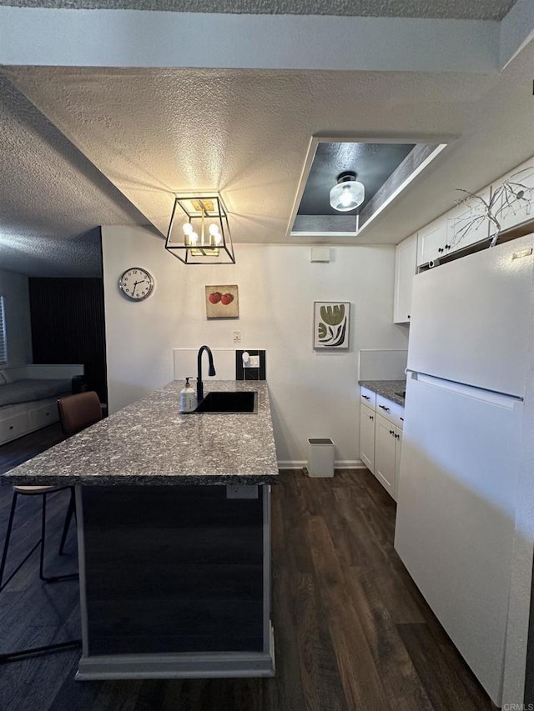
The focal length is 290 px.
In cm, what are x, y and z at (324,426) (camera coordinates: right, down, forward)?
(60, 74, 301)

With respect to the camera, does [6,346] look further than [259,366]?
Yes

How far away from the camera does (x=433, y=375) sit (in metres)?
1.45

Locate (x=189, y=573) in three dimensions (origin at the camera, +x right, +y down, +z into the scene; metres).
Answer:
(-0.30, 0.84, 1.12)

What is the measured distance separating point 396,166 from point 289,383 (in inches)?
78.5

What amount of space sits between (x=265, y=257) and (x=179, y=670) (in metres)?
2.88

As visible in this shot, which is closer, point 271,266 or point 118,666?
point 118,666

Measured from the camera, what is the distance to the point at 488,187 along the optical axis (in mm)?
1763

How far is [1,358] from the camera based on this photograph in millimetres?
4754

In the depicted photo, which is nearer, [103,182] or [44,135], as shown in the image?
[44,135]

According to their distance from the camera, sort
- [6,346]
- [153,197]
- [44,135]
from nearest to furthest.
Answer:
[44,135] < [153,197] < [6,346]

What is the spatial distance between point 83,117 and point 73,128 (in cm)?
11

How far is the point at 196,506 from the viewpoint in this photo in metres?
1.11

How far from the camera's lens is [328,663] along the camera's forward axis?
1.19 meters

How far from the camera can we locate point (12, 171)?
1.83 m

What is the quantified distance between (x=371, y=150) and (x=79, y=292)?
5550 millimetres

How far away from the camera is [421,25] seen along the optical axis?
1022 mm

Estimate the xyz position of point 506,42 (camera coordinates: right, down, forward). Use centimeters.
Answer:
(83, -109, 100)

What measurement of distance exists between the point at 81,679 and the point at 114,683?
0.44 feet

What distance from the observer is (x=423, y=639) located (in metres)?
1.29

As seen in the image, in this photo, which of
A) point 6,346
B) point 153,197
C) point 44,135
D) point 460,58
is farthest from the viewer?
point 6,346

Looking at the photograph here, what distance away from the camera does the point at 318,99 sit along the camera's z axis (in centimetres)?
116

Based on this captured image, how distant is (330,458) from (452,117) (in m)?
2.58
